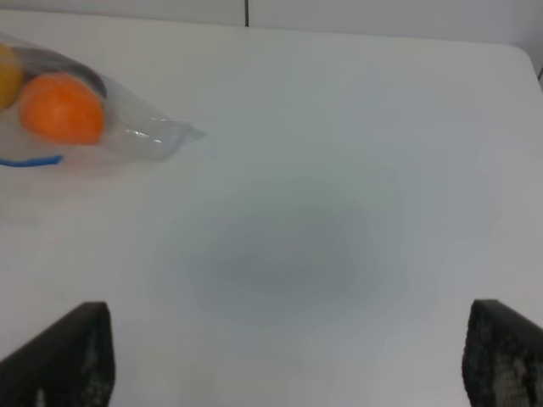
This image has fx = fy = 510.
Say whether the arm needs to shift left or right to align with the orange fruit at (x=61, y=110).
Left, no doubt.

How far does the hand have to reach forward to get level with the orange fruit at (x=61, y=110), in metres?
Close to 0.382 m.

